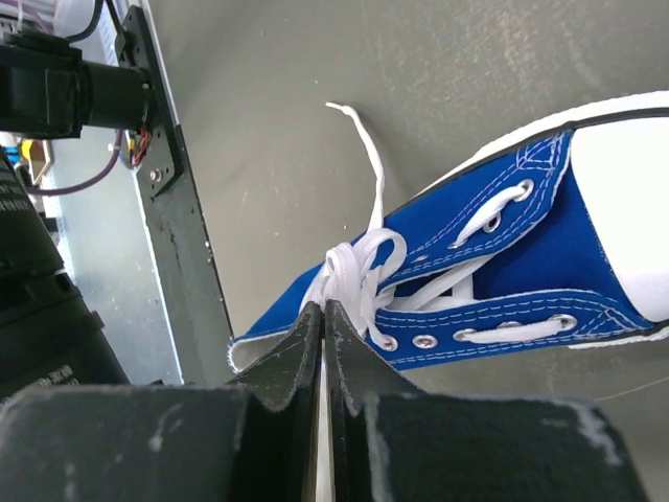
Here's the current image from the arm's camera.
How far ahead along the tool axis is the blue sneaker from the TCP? ~0.019 meters
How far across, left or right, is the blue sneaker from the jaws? 0.079 meters to the right
